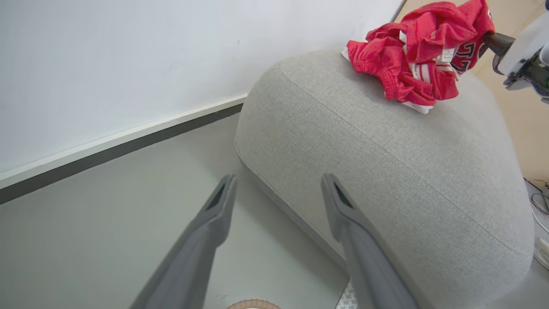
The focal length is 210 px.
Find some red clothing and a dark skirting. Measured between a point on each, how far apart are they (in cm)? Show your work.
Red clothing: pixel (417, 55), depth ≈ 31.8 cm
Dark skirting: pixel (109, 154), depth ≈ 49.7 cm
Offset across the image ≈ 64.2 cm
Depth offset = 49.7 - 31.8 = 17.9 cm
Straight-line distance = √(offset across the image² + depth offset²) = √(64.2² + 17.9²) = 66.6 cm
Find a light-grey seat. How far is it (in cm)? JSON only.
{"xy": [385, 171], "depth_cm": 31.4}
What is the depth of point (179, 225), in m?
0.465
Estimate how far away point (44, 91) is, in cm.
32.9
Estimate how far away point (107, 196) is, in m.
0.456
